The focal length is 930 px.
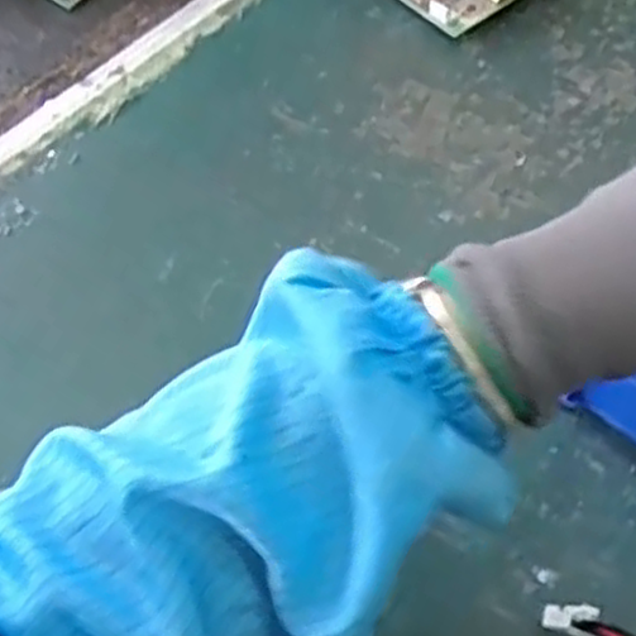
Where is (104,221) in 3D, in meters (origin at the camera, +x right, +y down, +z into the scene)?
(-0.109, -0.049, 0.478)

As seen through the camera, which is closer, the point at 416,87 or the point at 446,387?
the point at 446,387

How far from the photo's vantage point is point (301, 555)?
0.848 ft

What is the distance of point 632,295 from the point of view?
25.0 cm

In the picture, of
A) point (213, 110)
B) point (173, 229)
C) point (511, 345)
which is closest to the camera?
point (511, 345)

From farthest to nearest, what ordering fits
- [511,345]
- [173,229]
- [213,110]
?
[213,110] > [173,229] > [511,345]

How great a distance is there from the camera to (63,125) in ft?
1.731

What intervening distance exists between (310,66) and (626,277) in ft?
1.062

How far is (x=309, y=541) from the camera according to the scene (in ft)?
0.852

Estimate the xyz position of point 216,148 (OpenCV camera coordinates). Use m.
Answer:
(-0.054, -0.092, 0.503)

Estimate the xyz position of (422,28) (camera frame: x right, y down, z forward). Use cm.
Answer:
(6.1, -16.9, 54.1)

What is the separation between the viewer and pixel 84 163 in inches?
20.03

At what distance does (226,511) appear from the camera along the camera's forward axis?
252 mm

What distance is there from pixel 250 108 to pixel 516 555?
0.932 ft

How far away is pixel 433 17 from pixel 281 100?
102 mm

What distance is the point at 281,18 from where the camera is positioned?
56.6 centimetres

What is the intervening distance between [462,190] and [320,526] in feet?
0.838

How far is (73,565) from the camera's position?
0.262 meters

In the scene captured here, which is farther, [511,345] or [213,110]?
[213,110]

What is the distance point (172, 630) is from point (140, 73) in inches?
14.85

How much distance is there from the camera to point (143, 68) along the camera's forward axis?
0.551 meters

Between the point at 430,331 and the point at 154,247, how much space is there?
240 millimetres

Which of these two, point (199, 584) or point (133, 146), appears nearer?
point (199, 584)
